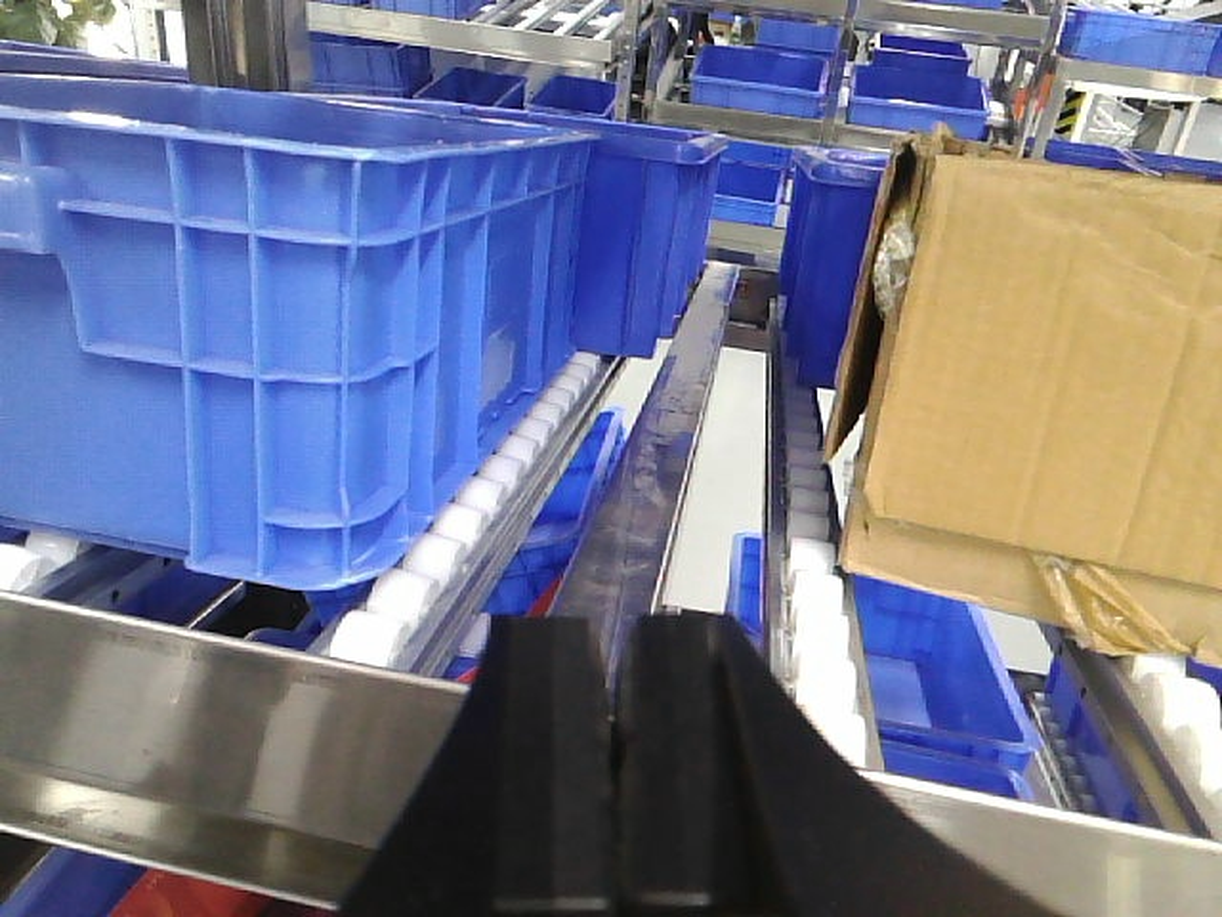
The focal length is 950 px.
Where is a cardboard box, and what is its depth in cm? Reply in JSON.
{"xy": [1051, 362], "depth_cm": 40.1}
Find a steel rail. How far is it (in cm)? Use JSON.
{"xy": [174, 734], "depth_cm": 31.2}
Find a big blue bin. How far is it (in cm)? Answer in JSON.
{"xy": [287, 306], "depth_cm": 33.4}
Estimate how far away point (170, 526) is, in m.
0.38
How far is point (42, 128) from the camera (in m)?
0.32
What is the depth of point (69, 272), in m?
0.34
